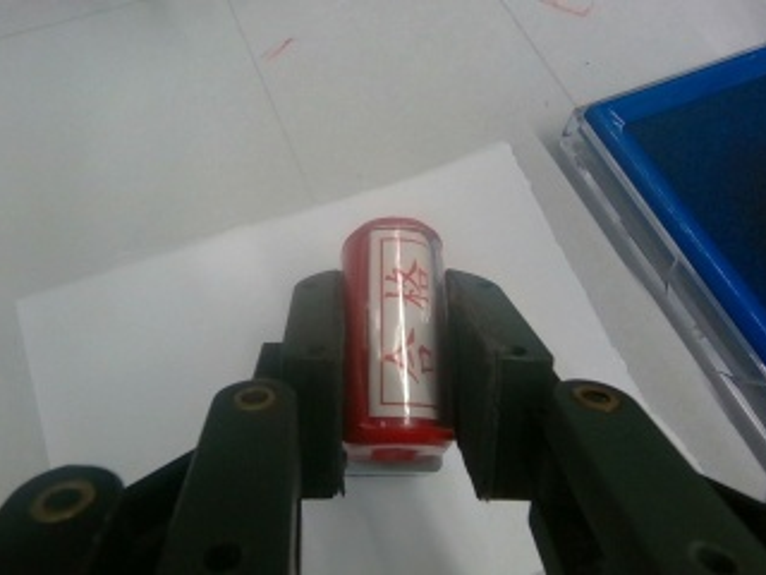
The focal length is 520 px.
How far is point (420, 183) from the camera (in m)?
0.16
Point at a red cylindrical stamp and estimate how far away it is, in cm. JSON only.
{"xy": [398, 434], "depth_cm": 8.2}
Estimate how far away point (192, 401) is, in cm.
13.1
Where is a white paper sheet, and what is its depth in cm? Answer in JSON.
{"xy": [144, 334], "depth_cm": 13.7}
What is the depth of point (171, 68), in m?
0.17
